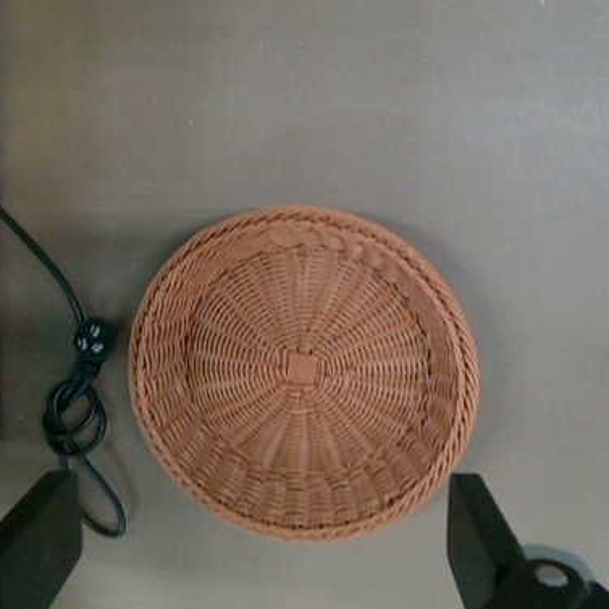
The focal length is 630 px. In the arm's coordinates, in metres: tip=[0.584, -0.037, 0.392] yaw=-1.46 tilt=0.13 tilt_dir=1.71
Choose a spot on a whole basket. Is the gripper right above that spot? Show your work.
Whole basket: at (301, 373)
Where the gripper would land: (356, 266)
Error right in the picture ~ -0.049 m
Error up in the picture ~ -0.096 m
Picture right, in the arm's axes = (cos(yaw), sin(yaw)) = (cos(-1.46), sin(-1.46)) = (0.111, -0.994)
Picture up, in the arm's axes = (-sin(yaw), cos(yaw)) = (0.994, 0.111)
Move = error right * picture right + error up * picture up = -0.049 * (0.111, -0.994) + (-0.096) * (0.994, 0.111) = (-0.101, 0.038) m
Goal = tip + move = (0.584, -0.037) + (-0.101, 0.038) = (0.483, 0.001) m
Distance to move = sqrt((-0.101)**2 + 0.038**2) = 0.108 m
Lined up (within 0.02 m)? 0.108 >= 0.02, so no
